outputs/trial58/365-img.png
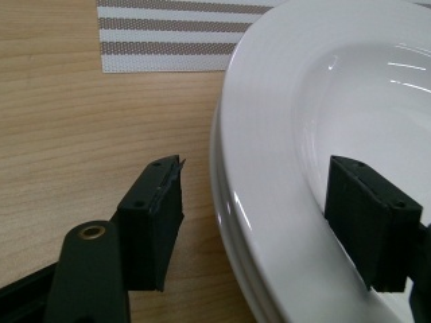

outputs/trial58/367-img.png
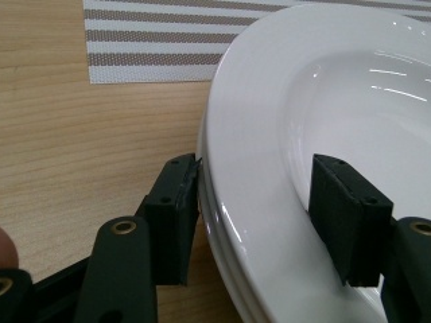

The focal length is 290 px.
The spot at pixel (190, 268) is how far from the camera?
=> About 0.119 m
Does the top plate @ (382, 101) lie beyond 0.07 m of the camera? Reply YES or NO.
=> YES
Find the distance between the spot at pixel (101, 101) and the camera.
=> About 0.156 m
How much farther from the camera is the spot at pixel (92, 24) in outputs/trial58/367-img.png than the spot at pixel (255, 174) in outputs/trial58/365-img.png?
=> 0.098 m
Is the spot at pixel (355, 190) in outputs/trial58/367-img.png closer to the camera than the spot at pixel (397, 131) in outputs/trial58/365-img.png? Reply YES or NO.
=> YES
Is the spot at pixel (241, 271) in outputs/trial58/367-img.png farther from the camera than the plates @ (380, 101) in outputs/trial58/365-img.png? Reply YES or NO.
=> NO
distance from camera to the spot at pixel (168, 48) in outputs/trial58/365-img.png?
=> About 0.181 m
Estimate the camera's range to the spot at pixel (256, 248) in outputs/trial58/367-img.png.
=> About 0.073 m
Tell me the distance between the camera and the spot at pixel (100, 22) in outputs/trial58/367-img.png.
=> About 0.191 m
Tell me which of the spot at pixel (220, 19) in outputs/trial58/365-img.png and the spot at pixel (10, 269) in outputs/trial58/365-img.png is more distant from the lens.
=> The spot at pixel (220, 19) in outputs/trial58/365-img.png
